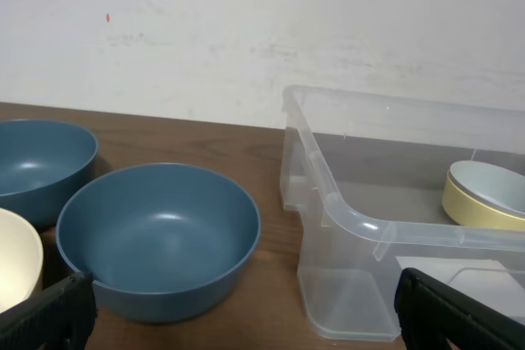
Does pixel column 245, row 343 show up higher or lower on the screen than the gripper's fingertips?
Lower
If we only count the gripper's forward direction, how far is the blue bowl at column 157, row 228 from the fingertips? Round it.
Roughly 21 centimetres
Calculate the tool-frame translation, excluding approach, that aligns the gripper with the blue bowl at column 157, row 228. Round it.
9 centimetres left; 13 centimetres down
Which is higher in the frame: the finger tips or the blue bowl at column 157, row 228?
The blue bowl at column 157, row 228
